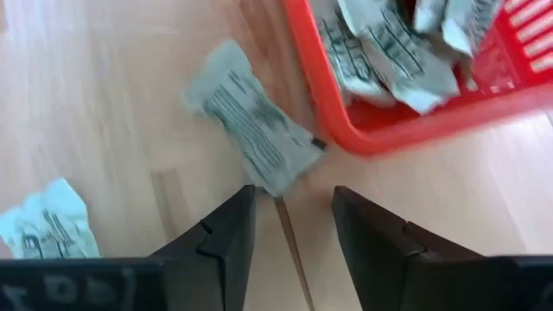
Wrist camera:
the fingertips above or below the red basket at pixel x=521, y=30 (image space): below
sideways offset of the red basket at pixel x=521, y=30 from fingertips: right by 87 millimeters
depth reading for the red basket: 110 millimeters
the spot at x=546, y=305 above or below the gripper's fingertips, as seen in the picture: below
